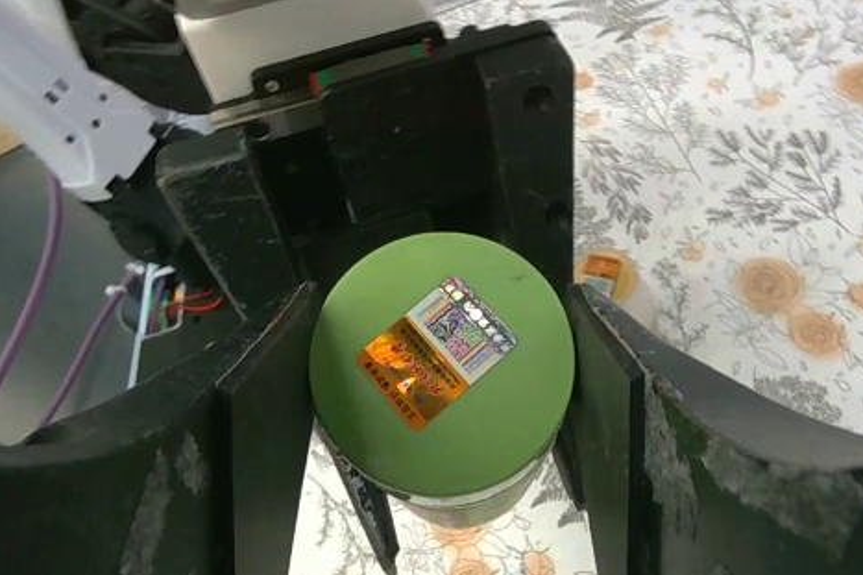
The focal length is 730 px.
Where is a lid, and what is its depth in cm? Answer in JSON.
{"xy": [483, 439], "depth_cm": 12.5}
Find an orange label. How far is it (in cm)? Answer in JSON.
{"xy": [400, 361], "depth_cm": 13.2}
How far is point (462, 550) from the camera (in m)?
0.421
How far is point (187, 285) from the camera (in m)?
0.589
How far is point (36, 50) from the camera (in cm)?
42.3
